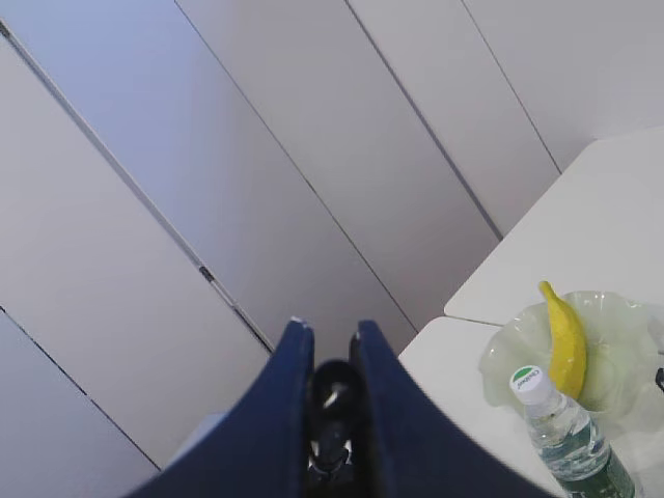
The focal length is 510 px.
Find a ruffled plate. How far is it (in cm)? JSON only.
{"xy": [623, 343], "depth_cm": 64.6}
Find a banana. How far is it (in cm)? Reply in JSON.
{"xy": [565, 338], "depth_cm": 66.9}
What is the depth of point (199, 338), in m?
1.319
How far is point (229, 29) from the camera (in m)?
1.386
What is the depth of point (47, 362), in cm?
121.7
